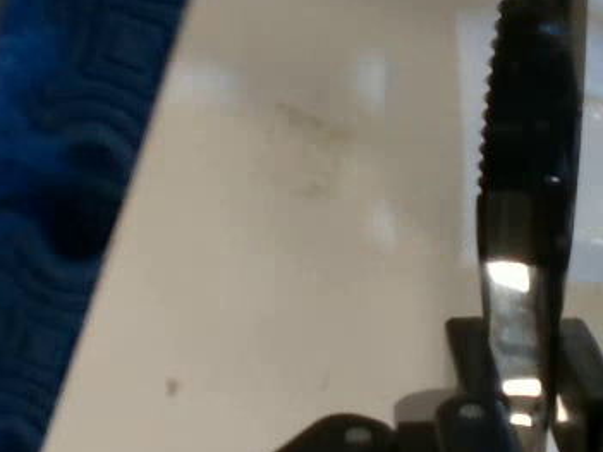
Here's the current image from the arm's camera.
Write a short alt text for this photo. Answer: A blurry close-up of a black and silver tool with a ridged edge over a pale, glossy surface, with a patterned blue item at the left.
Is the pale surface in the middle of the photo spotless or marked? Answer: Marked with faint smudges
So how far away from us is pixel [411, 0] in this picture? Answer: ~24.0 centimetres
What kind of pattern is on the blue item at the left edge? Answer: Curved, concentric lines
